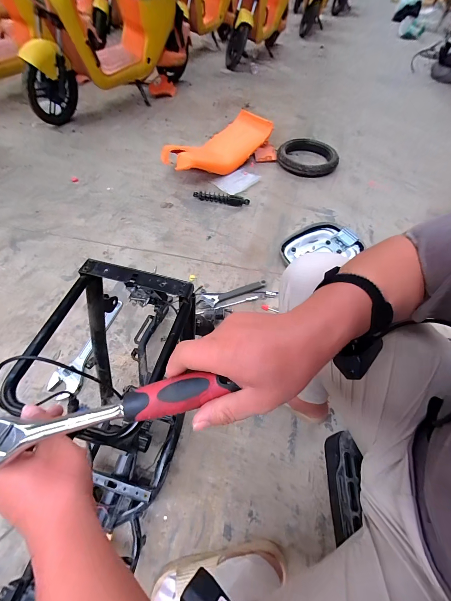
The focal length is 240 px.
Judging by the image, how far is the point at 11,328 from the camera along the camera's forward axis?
0.840 metres

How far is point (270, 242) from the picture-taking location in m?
1.108

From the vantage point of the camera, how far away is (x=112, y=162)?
1.422 meters

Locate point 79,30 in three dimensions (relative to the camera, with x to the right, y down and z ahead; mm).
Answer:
(-743, -1376, 1240)

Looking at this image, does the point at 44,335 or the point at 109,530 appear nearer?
the point at 44,335

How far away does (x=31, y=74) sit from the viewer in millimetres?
1333

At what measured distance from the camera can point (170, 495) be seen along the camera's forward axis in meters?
0.604

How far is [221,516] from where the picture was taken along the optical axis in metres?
0.590

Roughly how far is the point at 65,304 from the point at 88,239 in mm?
769

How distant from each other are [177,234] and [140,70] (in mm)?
1538

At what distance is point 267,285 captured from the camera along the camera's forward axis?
0.960 metres

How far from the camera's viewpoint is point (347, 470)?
1.786 ft

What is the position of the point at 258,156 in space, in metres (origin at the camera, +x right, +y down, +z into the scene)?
(0.197, -0.853, 1.442)

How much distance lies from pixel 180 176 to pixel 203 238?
1.523ft

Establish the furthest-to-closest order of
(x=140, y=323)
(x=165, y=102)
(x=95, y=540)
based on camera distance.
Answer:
(x=165, y=102), (x=140, y=323), (x=95, y=540)

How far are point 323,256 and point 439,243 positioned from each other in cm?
16.3

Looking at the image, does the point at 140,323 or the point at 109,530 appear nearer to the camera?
the point at 109,530

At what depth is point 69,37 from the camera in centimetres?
126.7

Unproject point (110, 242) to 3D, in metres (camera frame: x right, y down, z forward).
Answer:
(-0.504, -0.256, 1.064)

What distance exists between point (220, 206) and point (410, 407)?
1125 millimetres

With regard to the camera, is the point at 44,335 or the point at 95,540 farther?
the point at 44,335

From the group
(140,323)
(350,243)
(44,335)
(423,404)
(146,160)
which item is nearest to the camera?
(423,404)

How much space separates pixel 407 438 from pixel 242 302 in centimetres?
64.0
